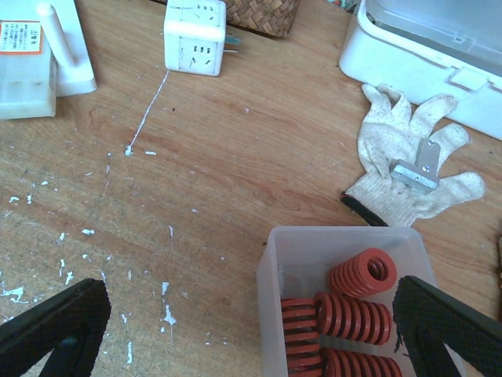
Laterally, the wicker basket at (x=271, y=17) lies away from the gripper tips by 0.019 meters to the right.
Pointing the TCP at the white cube adapter at (x=194, y=23) means moving it in the image up.
In the end effector frame, the vertical misalignment between the approach axis and the wicker basket at (x=271, y=17) is 0.089 meters up.
In its own frame, the gripper should go toward the white box at (x=377, y=56) by 0.139 meters to the right and 0.050 meters up.
The distance from the fingertips to the work glove at (x=391, y=133) is 0.306 meters.
Compared with the fingertips, the white cube adapter at (x=194, y=23) sits off to the side by 0.056 meters to the left.
The lateral move that lines the hand up with the metal bracket at (x=419, y=176) is 0.164 meters to the right.
